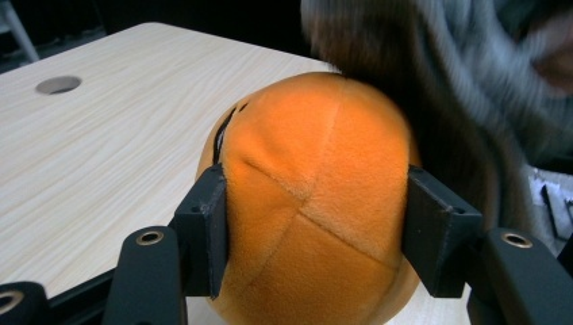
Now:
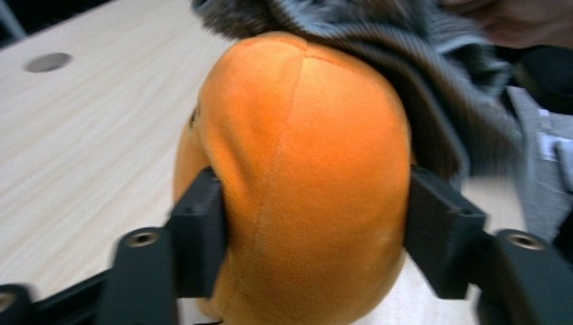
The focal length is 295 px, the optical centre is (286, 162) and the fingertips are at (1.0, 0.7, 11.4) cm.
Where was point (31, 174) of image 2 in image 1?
[32, 195]
